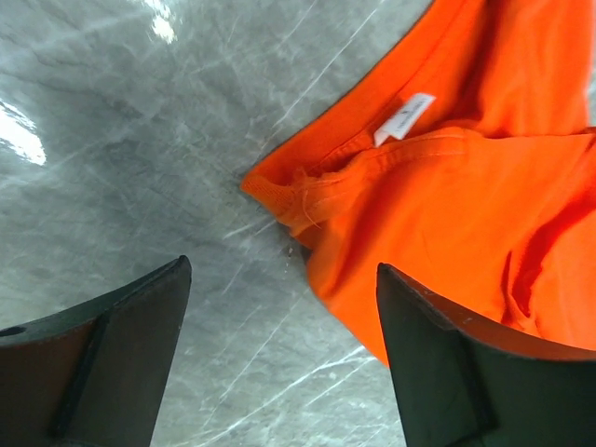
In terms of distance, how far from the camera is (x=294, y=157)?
0.17 metres

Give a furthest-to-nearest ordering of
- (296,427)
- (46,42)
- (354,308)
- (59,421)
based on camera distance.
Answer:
(296,427), (354,308), (46,42), (59,421)

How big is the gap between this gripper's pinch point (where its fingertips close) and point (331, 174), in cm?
4.5

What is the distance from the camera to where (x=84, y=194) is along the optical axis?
146 mm

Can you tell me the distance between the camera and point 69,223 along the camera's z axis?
14.8 cm

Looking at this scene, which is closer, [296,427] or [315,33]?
[315,33]

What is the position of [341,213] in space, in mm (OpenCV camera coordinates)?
(21, -6, 168)

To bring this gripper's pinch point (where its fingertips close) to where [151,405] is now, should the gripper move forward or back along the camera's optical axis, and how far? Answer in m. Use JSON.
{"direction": "back", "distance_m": 0.037}

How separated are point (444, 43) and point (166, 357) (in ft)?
0.62

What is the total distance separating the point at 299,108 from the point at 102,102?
3.20 inches

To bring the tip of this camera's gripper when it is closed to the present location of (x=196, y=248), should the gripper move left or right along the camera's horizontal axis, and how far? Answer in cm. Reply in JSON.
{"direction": "left", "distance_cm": 4.3}

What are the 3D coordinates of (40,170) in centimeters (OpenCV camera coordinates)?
(-9.7, -2.1, 13.6)

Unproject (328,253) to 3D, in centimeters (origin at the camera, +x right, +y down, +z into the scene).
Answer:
(1.6, 1.4, 18.1)

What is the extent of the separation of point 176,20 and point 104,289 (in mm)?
119

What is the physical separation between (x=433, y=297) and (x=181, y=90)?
0.394 feet

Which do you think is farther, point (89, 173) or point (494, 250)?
point (494, 250)

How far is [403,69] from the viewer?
0.18 meters

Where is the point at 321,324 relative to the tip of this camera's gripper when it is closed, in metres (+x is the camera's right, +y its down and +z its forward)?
(0.022, 0.047, 0.089)

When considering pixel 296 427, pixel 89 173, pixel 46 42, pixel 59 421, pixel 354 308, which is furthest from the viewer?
pixel 296 427

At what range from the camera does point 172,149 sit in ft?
0.50

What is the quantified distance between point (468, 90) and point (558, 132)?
0.313 ft

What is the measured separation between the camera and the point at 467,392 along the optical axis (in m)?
0.07

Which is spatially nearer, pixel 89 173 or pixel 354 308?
pixel 89 173

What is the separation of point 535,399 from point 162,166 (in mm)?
146

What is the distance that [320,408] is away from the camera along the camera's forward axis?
27.9 centimetres

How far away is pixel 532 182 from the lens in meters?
0.24

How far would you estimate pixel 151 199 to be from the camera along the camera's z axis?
158mm
